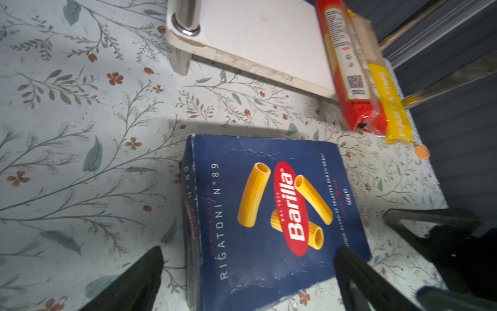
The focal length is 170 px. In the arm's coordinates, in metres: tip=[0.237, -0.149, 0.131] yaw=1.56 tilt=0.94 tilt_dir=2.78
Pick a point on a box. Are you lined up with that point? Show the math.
Box: pixel (261, 242)
Where the gripper would land, going straight down: (216, 249)
Offset right in the picture ≈ 0.040 m
Offset up in the picture ≈ 0.004 m
Picture right, in the arm's axes = (cos(yaw), sin(yaw)) = (cos(1.56), sin(1.56)) = (0.011, 1.000)
Picture up, in the arm's axes = (-sin(yaw), cos(yaw)) = (-1.000, 0.011)
Move = offset right × picture right + offset up × picture up = 0.040 × (0.011, 1.000) + 0.004 × (-1.000, 0.011) = (-0.004, 0.040) m
New position = tip + move = (0.237, -0.149) + (-0.004, 0.040) = (0.233, -0.109) m
Length of the move = √((-0.004)² + 0.040²) = 0.040 m
Lined up (within 0.02 m)? 0.040 ≥ 0.02, so no
